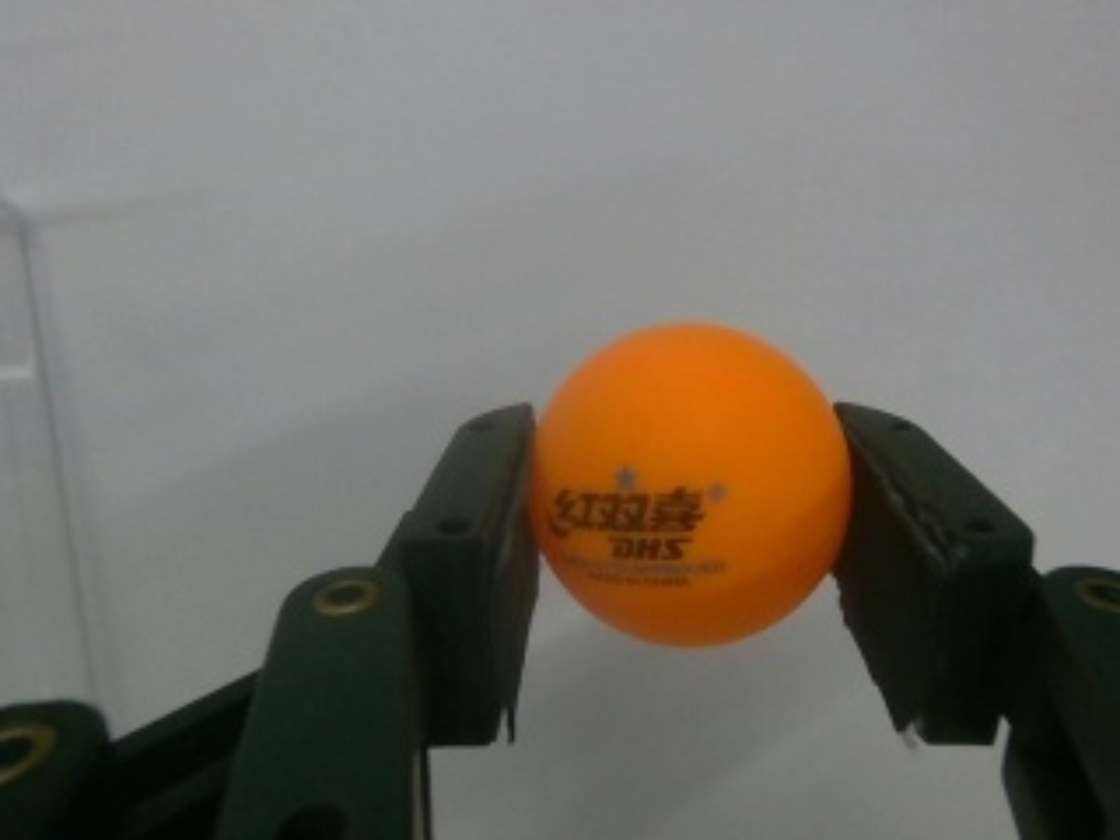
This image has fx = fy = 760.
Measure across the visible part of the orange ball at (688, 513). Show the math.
Physical size ≈ 3.2 cm
Opposite edges: (677, 641), (705, 327)
Apparent size = √((705 − 677)² + (641 − 327)²) = 315 px
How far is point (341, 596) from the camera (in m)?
0.068
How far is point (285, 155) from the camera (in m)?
0.213
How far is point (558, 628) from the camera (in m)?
0.162
